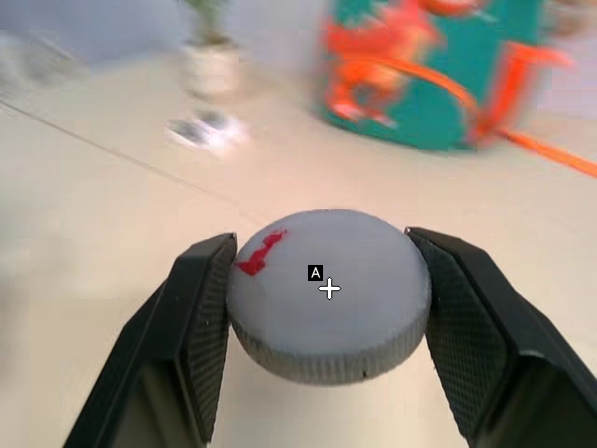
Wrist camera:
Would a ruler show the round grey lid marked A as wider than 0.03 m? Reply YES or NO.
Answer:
YES
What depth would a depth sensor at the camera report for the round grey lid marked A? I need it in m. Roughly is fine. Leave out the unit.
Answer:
0.08
